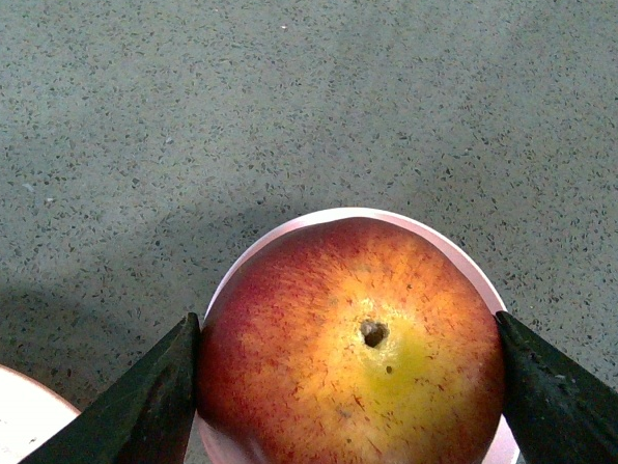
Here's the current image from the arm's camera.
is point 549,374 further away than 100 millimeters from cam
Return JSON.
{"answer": false}
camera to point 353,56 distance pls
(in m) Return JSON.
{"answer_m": 0.256}
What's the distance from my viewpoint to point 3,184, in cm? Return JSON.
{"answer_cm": 19.2}
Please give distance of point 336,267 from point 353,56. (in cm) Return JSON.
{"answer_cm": 20.5}
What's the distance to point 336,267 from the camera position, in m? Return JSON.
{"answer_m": 0.088}
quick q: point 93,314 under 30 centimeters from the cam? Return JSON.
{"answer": true}
